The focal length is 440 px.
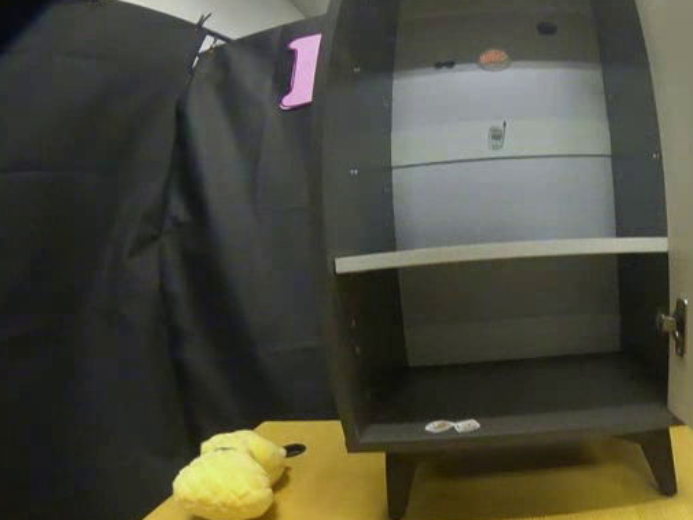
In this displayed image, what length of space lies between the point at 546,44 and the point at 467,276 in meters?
0.47

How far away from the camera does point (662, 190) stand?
1.288ft

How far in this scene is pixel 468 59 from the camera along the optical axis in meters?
0.65

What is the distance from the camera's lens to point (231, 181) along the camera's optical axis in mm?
966

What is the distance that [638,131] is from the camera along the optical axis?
0.45 metres

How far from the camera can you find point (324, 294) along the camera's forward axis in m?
0.43

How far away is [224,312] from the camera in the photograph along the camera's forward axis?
0.94 meters

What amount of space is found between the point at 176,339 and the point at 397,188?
618 millimetres

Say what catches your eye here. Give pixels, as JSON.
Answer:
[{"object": "dark bottom shelf", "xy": [508, 395]}, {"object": "yellow plush toy", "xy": [231, 476]}, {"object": "dark cabinet", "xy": [501, 198]}]

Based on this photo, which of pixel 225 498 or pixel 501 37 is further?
pixel 501 37

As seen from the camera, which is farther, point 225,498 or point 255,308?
point 255,308

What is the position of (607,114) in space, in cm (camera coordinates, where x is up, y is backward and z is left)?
(28.8, -58.2, -37.0)

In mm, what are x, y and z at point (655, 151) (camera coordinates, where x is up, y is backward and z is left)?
(164, -405, -327)

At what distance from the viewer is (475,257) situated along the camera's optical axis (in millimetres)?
396

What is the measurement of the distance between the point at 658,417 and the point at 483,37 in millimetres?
703

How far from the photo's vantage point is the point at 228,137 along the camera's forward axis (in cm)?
97.7

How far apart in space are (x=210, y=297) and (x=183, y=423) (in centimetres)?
32.2
